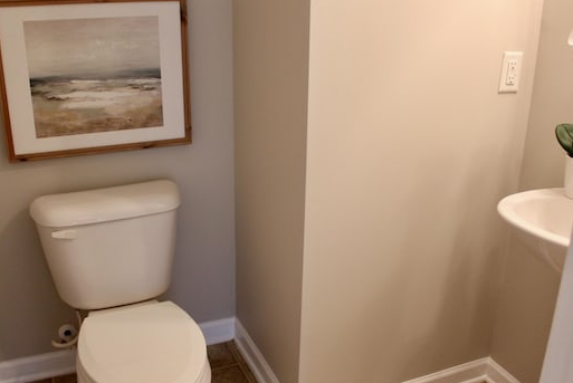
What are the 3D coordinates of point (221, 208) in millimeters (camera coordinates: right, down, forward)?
(-267, 69, 2249)

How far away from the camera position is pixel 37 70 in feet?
5.90

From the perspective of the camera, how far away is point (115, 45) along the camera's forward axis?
6.15 feet

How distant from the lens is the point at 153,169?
2.08 meters

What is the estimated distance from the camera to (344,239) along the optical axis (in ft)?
5.72

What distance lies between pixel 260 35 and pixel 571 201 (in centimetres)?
108

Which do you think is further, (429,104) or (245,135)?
(245,135)

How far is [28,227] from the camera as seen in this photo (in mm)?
1957

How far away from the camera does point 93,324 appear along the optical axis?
176 centimetres

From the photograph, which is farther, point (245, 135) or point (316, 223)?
point (245, 135)

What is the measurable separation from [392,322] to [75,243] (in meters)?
1.11

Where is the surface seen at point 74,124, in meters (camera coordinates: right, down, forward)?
(-0.75, -0.24, 1.90)

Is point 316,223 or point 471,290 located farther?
point 471,290

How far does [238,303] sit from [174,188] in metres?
0.67

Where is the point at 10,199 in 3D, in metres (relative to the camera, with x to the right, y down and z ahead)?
(-0.98, 0.03, 1.91)

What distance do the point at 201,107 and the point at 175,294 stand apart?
790mm

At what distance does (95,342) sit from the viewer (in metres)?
1.68

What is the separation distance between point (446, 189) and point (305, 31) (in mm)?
729

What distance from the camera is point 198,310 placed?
7.74 ft

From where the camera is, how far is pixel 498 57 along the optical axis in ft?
5.87

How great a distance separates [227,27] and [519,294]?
146 cm
